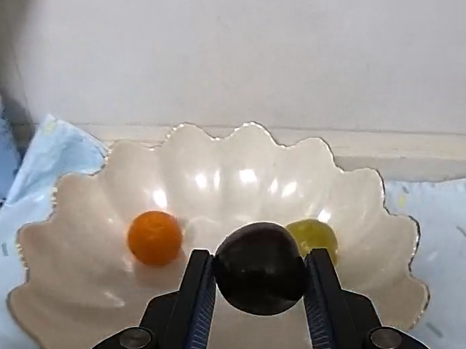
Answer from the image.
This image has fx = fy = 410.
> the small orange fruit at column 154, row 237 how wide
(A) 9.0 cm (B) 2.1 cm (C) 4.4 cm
(C) 4.4 cm
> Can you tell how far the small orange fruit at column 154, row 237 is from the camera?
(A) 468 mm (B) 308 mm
(B) 308 mm
